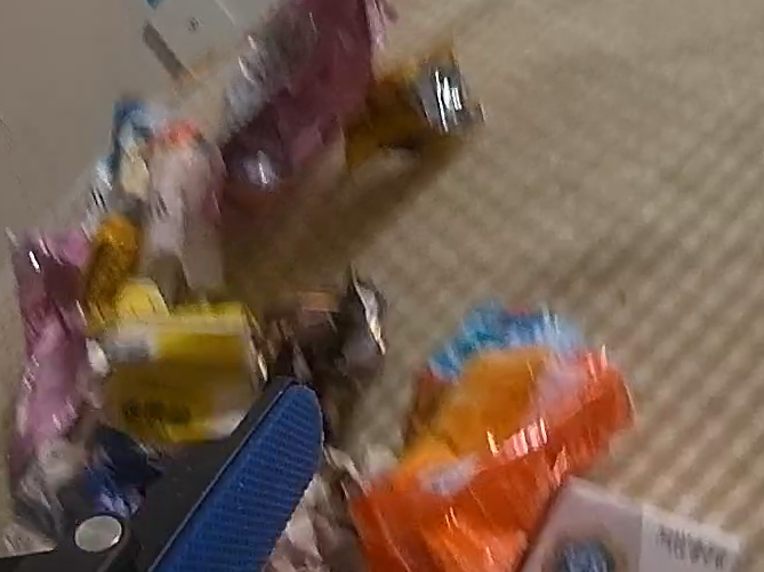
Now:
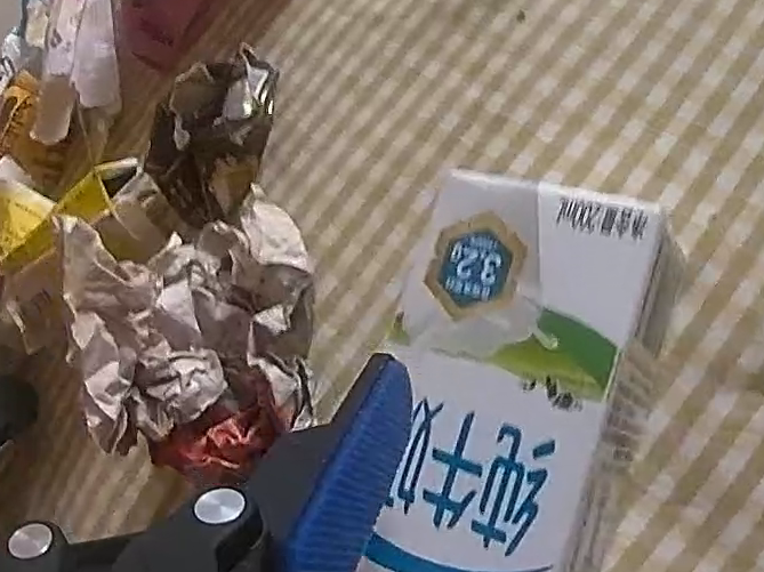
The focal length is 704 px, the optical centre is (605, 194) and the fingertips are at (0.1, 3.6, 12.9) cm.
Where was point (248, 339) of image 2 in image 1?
[363, 571]
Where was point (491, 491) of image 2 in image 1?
out of view
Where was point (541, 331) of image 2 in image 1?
out of view
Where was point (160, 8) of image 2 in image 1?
[258, 188]
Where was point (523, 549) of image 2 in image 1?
out of view
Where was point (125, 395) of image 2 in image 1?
out of view
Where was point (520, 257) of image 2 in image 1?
[622, 568]
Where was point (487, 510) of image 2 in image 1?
out of view
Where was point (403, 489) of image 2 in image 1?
out of view
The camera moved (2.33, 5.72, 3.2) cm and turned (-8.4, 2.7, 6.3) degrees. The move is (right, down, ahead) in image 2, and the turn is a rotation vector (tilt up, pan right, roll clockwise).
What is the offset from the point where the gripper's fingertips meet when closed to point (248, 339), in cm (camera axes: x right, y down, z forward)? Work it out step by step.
In image 1: (363, 571)
Lens distortion: too large to triangulate
Depth by eye ≈ 16.0 cm
Right of the camera ≈ -9.1 cm
Down from the camera ≈ 3.7 cm
From the fingertips = (right, down, depth) - fingertips = (-9.1, 3.7, 16.0) - (0.1, 3.6, 12.9) = (-9.2, 0.1, 3.1) cm
Between the fingers? no
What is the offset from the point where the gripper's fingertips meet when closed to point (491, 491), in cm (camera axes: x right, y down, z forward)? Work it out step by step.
In image 1: out of view, so can't triangulate
Depth by eye ≈ 12.4 cm
Right of the camera ≈ -2.2 cm
Down from the camera ≈ 5.6 cm
From the fingertips = (right, down, depth) - fingertips = (-2.2, 5.6, 12.4) - (0.1, 3.6, 12.9) = (-2.3, 2.0, -0.5) cm
Between the fingers? maybe
